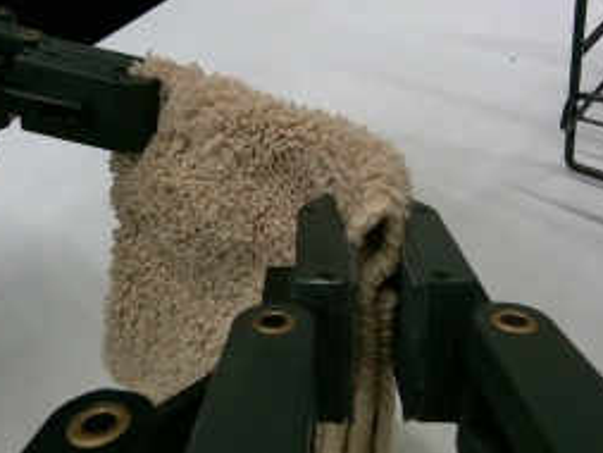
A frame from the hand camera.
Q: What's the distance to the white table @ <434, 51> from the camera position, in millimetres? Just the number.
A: 355
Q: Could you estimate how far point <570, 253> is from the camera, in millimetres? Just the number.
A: 224
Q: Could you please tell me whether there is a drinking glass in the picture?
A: No, there isn't.
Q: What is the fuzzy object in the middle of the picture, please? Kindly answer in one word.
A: Towel
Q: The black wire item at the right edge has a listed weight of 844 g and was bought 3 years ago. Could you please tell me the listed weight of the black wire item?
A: Its listed weight is 844 g.
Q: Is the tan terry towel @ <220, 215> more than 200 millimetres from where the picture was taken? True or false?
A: False
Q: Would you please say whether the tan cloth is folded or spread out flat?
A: Folded
